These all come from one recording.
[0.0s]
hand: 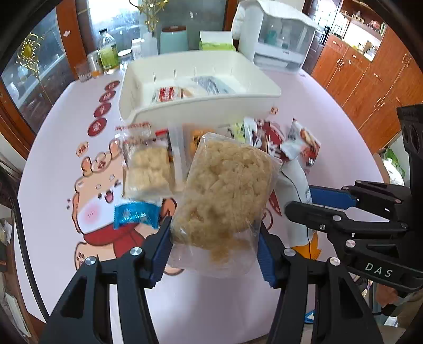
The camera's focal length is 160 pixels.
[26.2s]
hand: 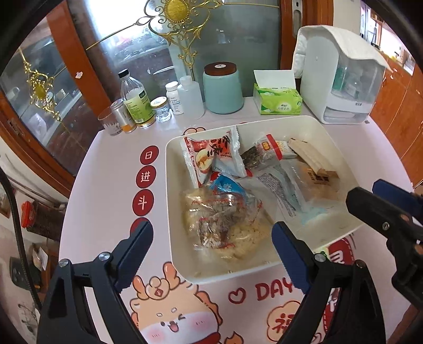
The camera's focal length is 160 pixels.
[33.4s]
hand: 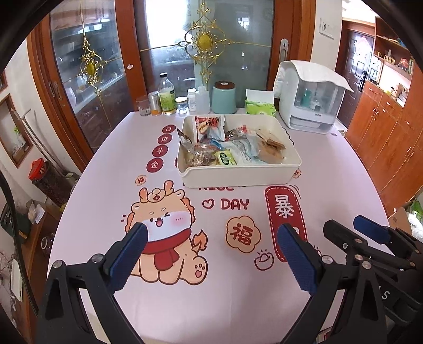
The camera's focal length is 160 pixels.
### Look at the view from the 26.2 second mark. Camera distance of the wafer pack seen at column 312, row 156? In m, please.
Close to 0.263 m.

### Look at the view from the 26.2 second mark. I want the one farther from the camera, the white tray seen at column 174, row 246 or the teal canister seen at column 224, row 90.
I'd go with the teal canister.

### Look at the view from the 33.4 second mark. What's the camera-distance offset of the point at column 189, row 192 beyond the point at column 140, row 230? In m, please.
About 0.320 m.

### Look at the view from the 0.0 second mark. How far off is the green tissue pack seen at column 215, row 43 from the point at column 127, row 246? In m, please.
It comes to 0.658 m.

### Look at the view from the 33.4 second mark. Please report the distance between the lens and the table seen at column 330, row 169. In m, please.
About 0.461 m from the camera.

